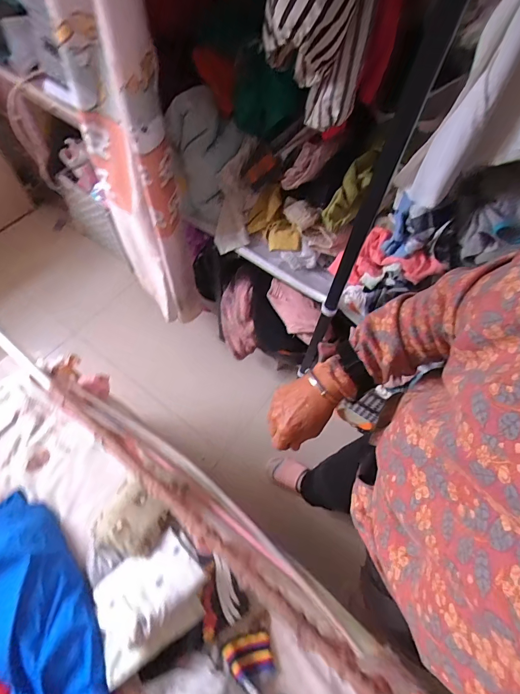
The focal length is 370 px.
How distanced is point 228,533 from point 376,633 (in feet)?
2.299

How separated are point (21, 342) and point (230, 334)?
102.0 cm

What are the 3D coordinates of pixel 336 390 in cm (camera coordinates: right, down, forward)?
(10.0, 5.6, 48.2)

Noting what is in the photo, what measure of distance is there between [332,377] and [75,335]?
151.4 cm

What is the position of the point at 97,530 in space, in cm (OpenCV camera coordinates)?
(-31.5, 35.7, 72.0)

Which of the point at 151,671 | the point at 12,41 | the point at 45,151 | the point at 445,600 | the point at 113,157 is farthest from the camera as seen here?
the point at 45,151

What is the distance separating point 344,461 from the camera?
871mm

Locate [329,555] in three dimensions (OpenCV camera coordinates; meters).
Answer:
(0.230, 0.691, 1.227)

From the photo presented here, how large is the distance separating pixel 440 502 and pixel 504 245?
651 mm

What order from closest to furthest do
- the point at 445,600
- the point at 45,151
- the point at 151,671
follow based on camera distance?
the point at 445,600, the point at 151,671, the point at 45,151

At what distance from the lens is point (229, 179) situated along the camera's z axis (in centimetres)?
95.6

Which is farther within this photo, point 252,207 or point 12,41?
point 12,41

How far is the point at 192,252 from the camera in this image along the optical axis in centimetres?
136.8

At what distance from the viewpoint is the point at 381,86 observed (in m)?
0.671

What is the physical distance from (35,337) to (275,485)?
4.029 feet

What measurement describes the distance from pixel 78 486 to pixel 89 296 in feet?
3.602

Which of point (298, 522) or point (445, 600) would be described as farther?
point (298, 522)

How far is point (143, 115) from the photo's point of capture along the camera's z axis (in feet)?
2.434

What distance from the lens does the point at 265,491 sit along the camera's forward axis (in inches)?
50.90

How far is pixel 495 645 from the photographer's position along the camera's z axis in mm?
223

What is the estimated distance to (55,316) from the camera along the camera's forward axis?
166.3cm

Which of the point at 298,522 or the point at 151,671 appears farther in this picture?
the point at 298,522

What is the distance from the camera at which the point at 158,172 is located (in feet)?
2.796
